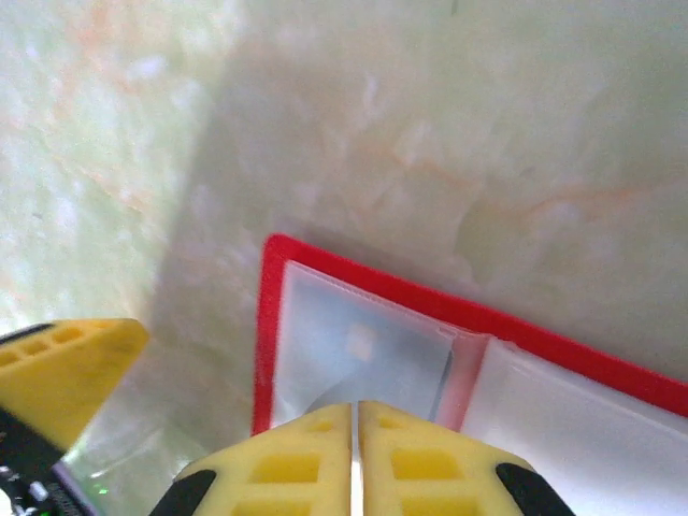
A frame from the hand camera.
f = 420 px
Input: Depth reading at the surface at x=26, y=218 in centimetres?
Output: about 27 centimeters
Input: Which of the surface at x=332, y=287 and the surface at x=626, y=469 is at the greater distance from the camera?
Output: the surface at x=332, y=287
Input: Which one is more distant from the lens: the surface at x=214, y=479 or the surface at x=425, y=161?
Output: the surface at x=425, y=161
